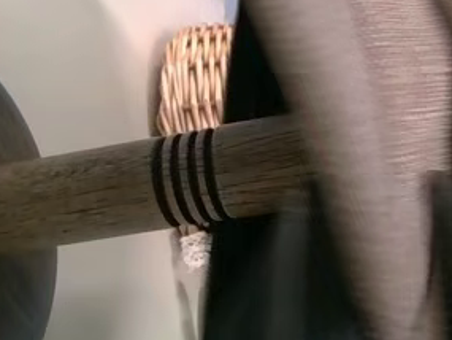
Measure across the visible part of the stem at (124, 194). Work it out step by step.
Physical span ≈ 2.1 cm
Edges: (116, 145), (131, 234)
Span in the image = √((131 - 116)² + (234 - 145)²) = 90 px
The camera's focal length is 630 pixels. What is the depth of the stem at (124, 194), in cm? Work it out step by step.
Depth = focal length · physical span / span in the image = 630 · 2.1 / 90 = 14.7 cm
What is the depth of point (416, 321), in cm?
7.3
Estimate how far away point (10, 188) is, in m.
0.15
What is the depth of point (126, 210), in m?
0.14
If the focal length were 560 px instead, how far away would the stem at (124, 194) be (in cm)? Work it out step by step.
Depth = focal length · physical span / span in the image = 560 · 2.1 / 90 = 13.1 cm
